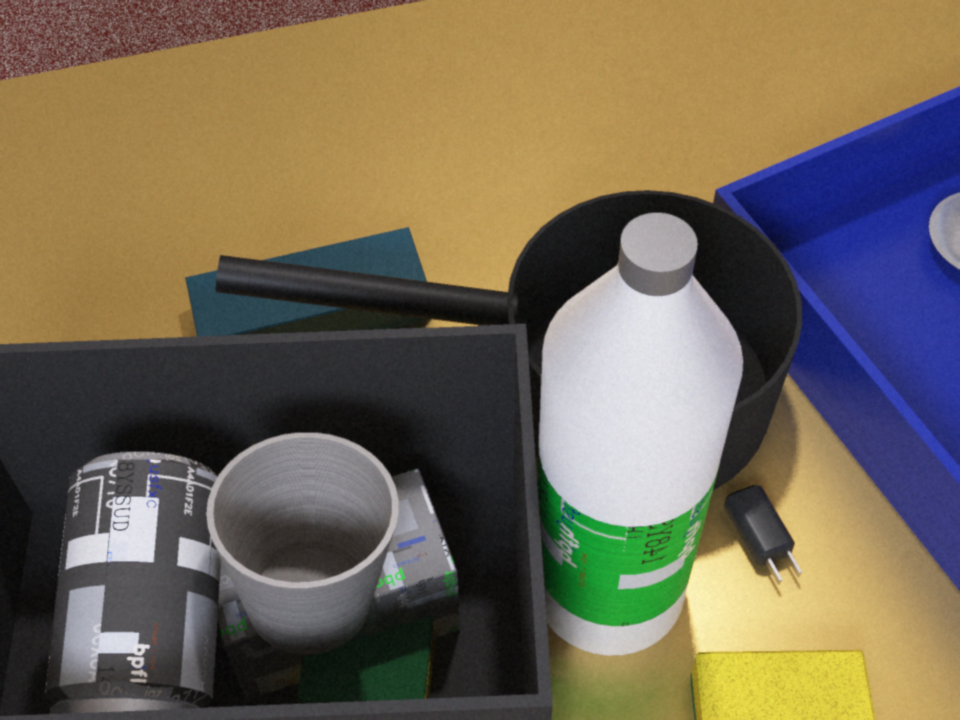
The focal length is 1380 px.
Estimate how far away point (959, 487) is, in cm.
74.9
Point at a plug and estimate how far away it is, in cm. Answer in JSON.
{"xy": [761, 528], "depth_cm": 79.8}
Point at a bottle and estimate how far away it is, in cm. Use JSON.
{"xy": [631, 440], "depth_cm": 58.3}
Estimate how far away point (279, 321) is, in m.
0.87
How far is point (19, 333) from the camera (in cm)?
90.6
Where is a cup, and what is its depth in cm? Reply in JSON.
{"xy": [304, 536], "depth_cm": 71.2}
